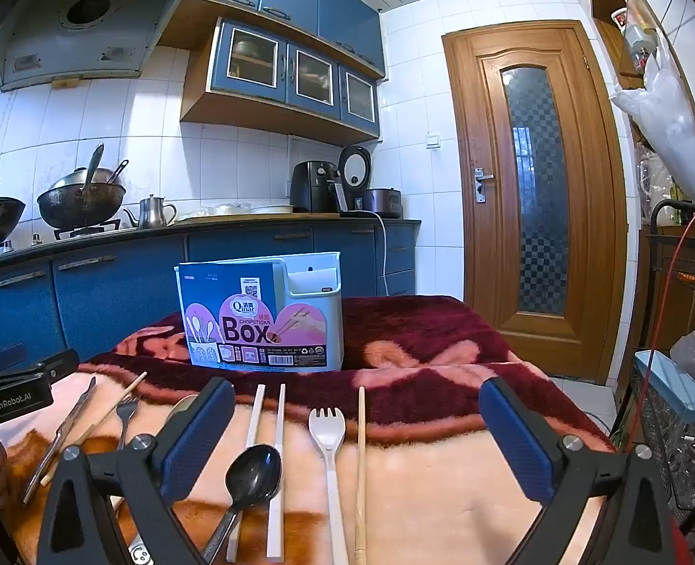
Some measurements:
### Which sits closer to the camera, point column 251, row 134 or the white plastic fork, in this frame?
the white plastic fork

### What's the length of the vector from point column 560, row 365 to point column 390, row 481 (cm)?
around 151.4 centimeters

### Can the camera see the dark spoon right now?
yes

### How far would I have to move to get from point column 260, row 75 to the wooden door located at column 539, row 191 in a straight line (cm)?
around 136.5 centimeters

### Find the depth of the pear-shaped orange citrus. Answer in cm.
not found

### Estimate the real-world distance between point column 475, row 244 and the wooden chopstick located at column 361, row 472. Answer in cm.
around 144.7 centimeters

